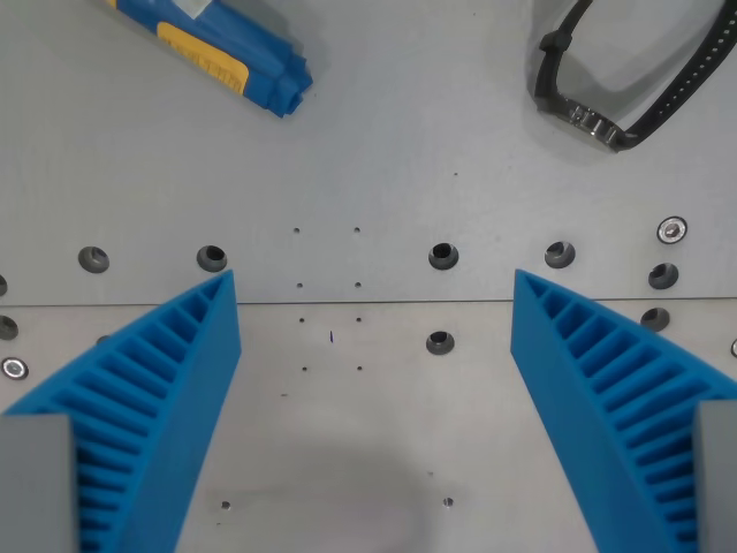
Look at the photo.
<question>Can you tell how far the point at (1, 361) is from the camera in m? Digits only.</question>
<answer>0.453</answer>
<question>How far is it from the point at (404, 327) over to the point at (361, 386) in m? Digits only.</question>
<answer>0.053</answer>
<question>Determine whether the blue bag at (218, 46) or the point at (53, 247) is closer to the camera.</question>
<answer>blue bag at (218, 46)</answer>
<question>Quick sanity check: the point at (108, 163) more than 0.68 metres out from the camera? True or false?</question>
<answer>false</answer>
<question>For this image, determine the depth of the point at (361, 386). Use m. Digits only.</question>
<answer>0.463</answer>
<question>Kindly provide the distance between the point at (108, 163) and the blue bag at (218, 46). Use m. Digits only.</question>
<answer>0.104</answer>
